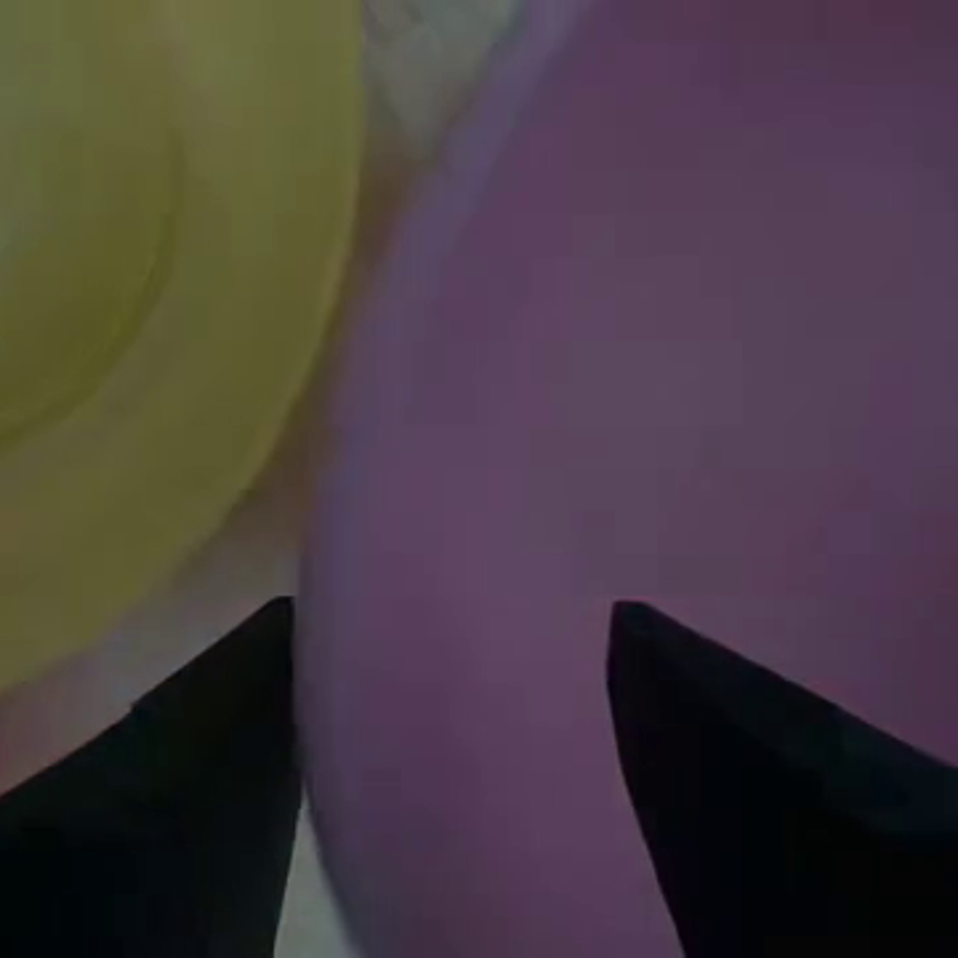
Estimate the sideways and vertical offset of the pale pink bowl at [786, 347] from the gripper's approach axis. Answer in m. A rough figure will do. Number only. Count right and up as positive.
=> [0.05, 0.03]
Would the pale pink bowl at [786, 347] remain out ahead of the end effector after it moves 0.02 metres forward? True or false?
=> True
